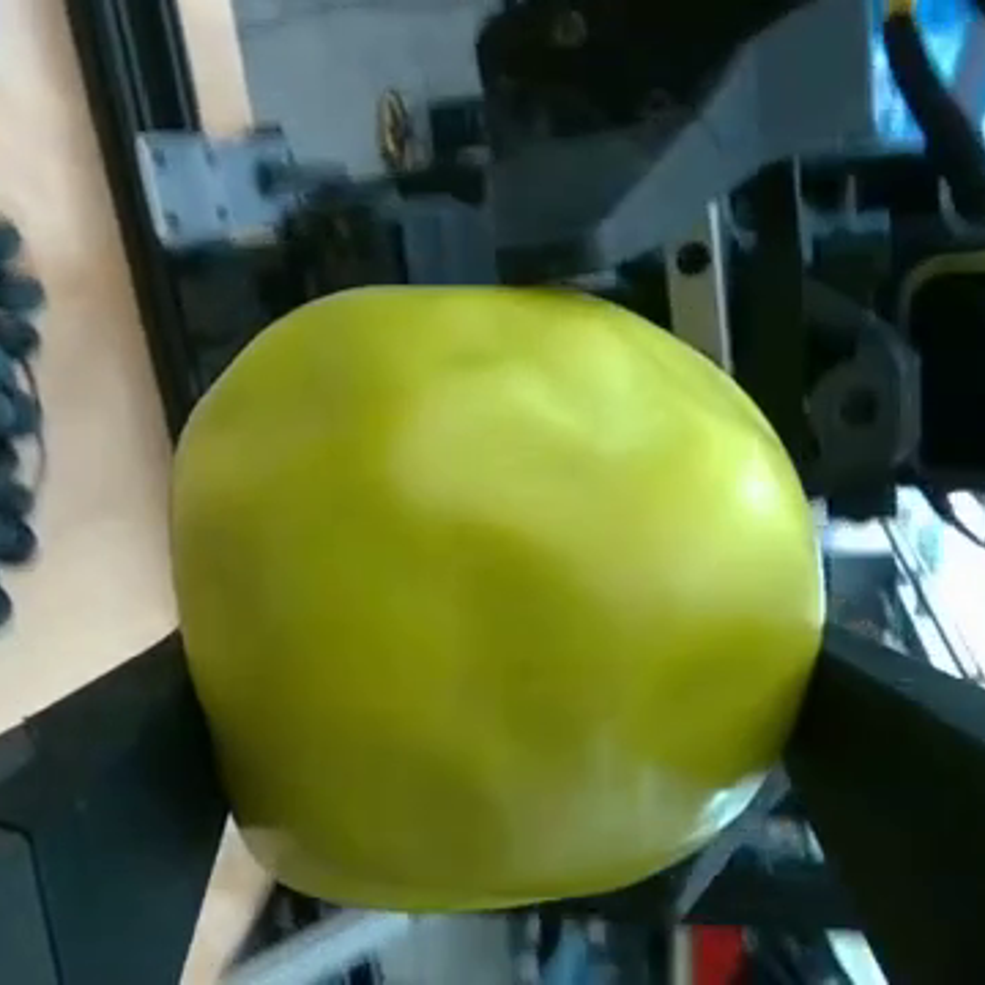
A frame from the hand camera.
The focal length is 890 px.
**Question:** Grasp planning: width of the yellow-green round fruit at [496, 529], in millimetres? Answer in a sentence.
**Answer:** The yellow-green round fruit at [496, 529] is approximately 64 millimetres in width.

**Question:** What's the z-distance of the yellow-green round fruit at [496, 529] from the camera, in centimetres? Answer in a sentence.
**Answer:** Along the camera's viewing axis, the yellow-green round fruit at [496, 529] is 8 centimetres out.

